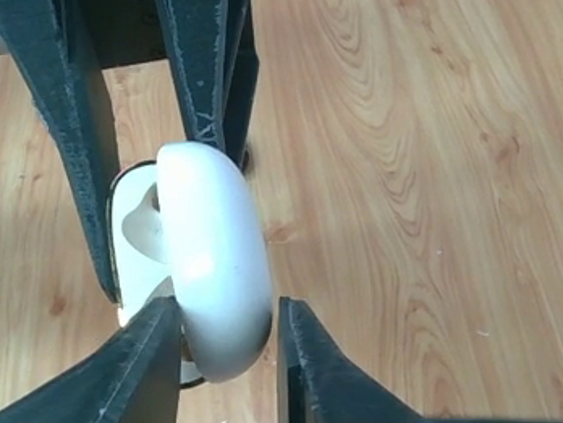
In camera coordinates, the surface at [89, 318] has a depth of 20 in.
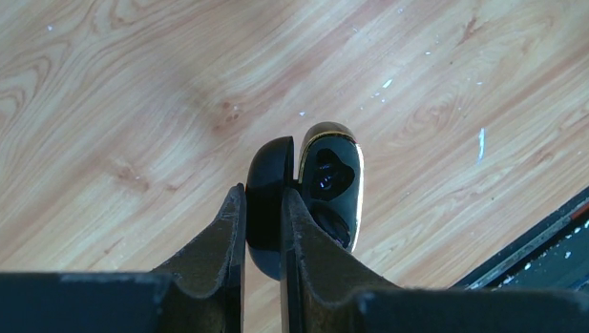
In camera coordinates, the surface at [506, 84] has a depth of 14 in.
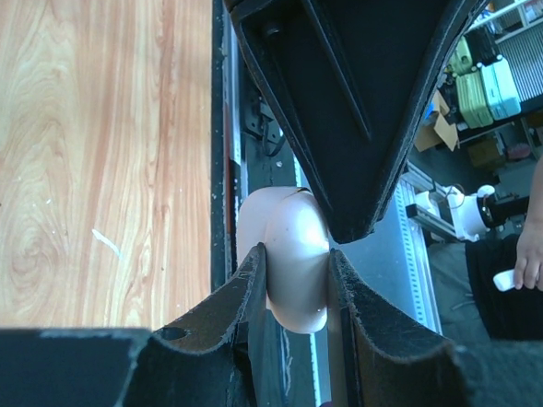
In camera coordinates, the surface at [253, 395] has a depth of 4 in.
